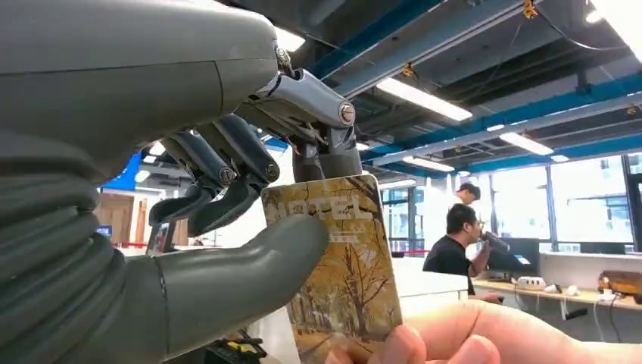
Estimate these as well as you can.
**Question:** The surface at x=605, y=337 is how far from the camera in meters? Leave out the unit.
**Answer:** 1.70

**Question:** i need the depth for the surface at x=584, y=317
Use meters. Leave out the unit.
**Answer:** 1.78

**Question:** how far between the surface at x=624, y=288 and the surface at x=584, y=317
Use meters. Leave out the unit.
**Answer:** 0.26

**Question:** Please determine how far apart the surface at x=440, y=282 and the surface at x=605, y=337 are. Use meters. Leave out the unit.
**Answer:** 1.99

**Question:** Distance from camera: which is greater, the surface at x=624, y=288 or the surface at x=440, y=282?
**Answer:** surface at x=624, y=288

